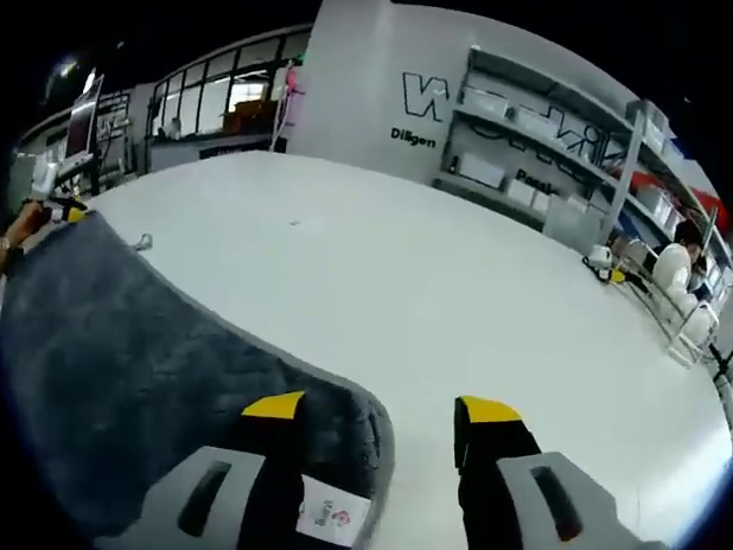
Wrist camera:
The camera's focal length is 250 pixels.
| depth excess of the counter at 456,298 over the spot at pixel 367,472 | 163 millimeters |
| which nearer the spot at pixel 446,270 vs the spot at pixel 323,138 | The spot at pixel 446,270 |
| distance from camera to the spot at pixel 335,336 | 187 millimeters |
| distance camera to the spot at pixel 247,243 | 281 millimeters |
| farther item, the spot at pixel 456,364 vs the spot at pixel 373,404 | The spot at pixel 456,364 |
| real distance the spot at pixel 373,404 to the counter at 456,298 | 165 millimeters |
